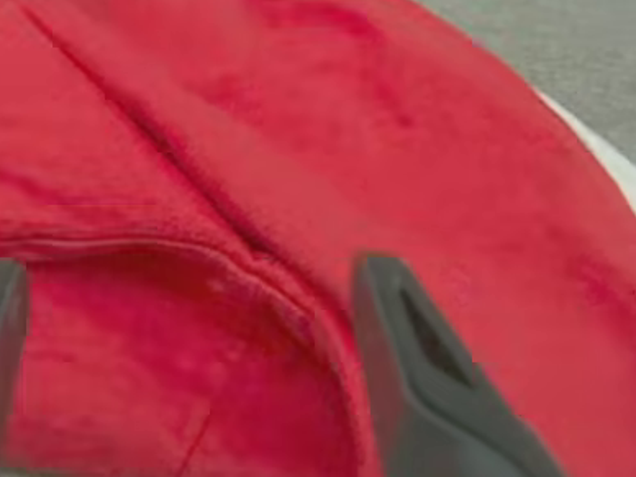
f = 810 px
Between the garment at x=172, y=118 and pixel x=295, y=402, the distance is 6 cm.
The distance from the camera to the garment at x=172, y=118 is 17 cm.
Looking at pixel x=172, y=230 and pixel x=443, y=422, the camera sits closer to pixel x=443, y=422.
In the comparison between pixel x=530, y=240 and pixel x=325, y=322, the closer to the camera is pixel x=325, y=322.
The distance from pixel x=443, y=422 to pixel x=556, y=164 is 12 cm.
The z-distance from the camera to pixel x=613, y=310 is 17 cm.
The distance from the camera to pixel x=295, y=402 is 16 cm.
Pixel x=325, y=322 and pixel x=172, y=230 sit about 3 cm from each other.
